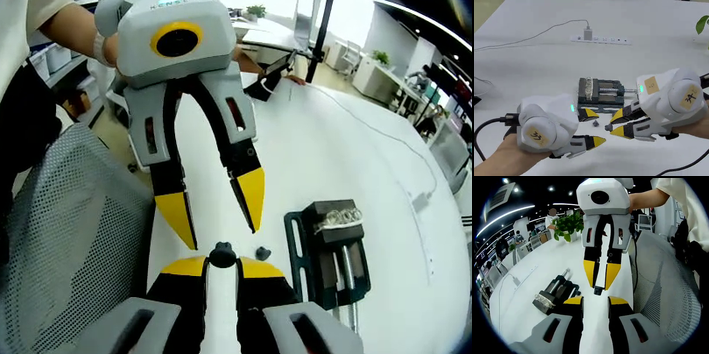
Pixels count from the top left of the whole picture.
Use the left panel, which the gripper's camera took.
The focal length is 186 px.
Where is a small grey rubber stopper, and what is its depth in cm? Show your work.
Position in the image: (222, 254)
Opposite edges: (209, 255), (236, 255)
Apparent size = 236 - 209 = 27 px
Actual size: about 1.8 cm
Distance from the camera = focal length * actual size / apparent size = 186 * 1.8 / 27 = 12.4 cm
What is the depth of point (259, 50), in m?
2.78
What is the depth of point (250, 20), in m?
2.23
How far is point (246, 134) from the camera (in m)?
0.13
